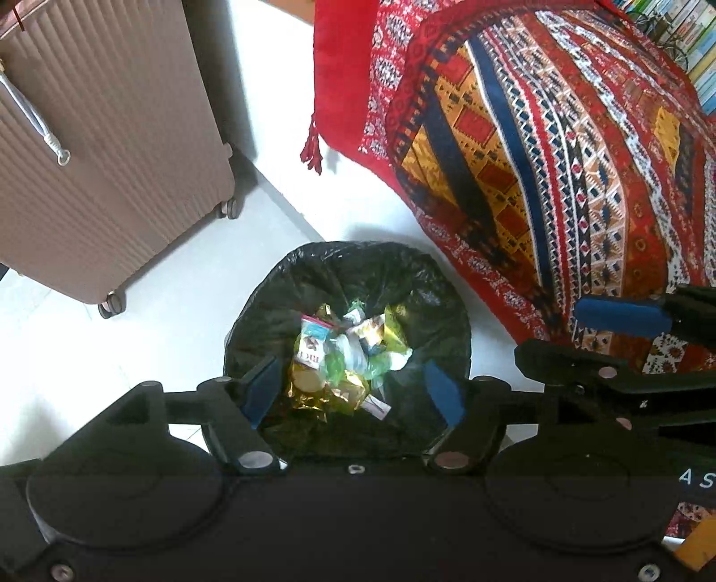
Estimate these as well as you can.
<question>Is there a patterned red bedspread in this image? Yes or no?</question>
<answer>yes</answer>
<question>Point to the black-lined bin, then give the depth in centimetres. Write 'none' for anything that's not in the picture.</question>
<answer><268, 305>, 40.4 cm</answer>
<question>how far the spot at pixel <77, 230> from the spot at pixel <218, 236></question>
<answer>38.4 cm</answer>
<question>Report the point-to-point distance between the spot at pixel <185, 398> and the spot at pixel <448, 267>.</question>
<answer>37.5 cm</answer>
